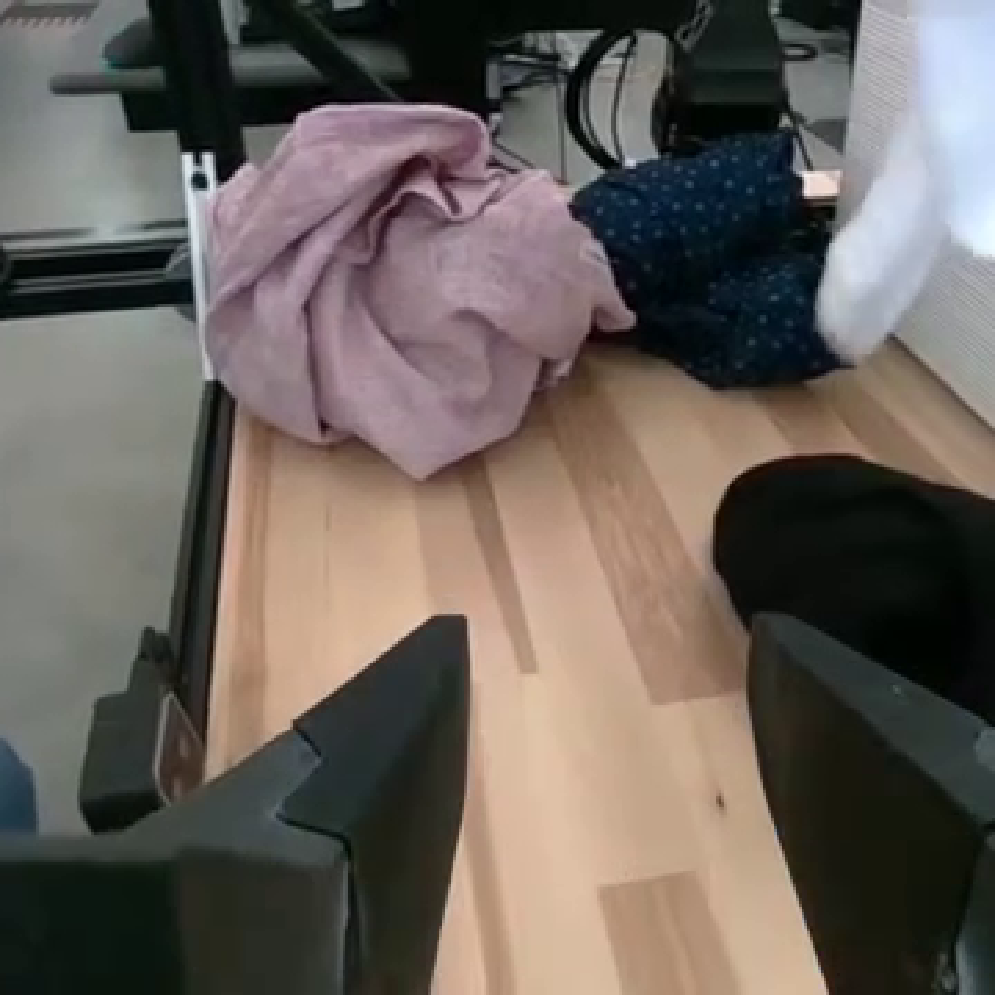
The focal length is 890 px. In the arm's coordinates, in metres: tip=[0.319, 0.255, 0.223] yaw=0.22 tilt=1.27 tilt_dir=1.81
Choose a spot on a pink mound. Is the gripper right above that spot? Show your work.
Pink mound: pixel (385, 263)
Where the gripper would land: below the image
Offset right in the image ≈ -0.088 m
Offset up in the image ≈ 0.376 m
Image right, in the arm's axes = (cos(yaw), sin(yaw)) = (cos(0.22), sin(0.22)) = (0.976, 0.218)
Image up, in the arm's axes = (-sin(yaw), cos(yaw)) = (-0.218, 0.976)
Move = offset right * image right + offset up * image up = -0.088 * (0.976, 0.218) + 0.376 * (-0.218, 0.976) = (-0.168, 0.348) m
Goal = tip + move = (0.319, 0.255) + (-0.168, 0.348) = (0.151, 0.603) m
Length of the move = sqrt((-0.168)^2 + 0.348^2) = 0.386 m
Lined up (within 0.02 m)? 0.386 >= 0.02, so no
